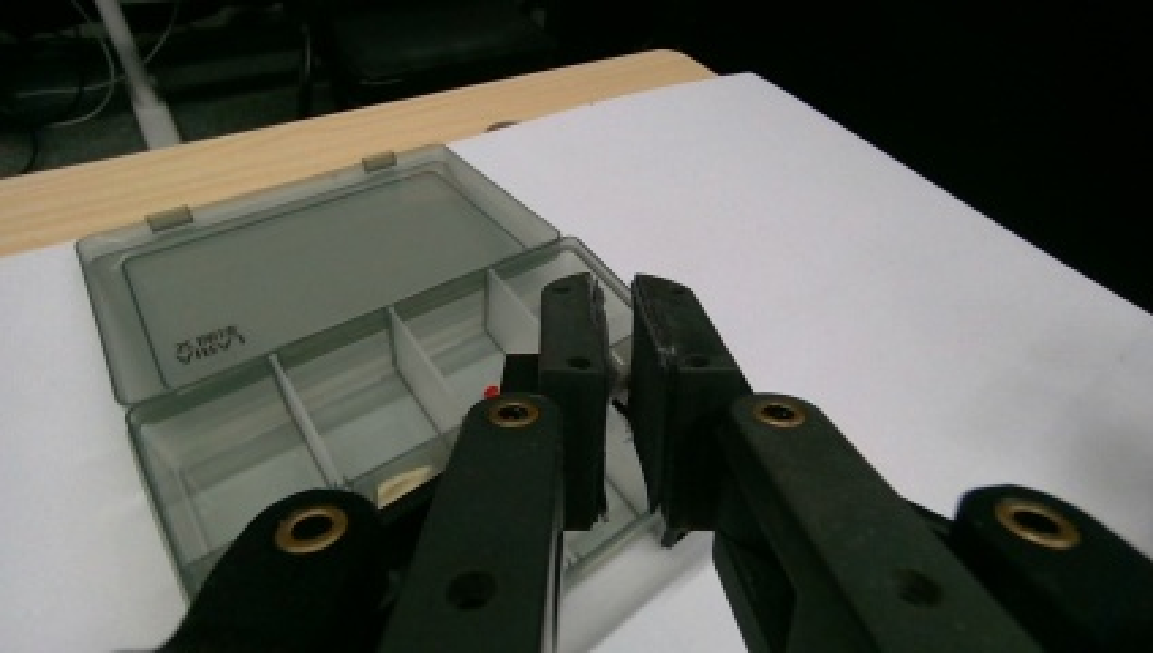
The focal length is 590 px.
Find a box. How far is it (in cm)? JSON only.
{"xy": [319, 306], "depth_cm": 27.3}
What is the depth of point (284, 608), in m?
0.05
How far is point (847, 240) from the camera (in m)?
0.39
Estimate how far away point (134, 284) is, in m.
0.27
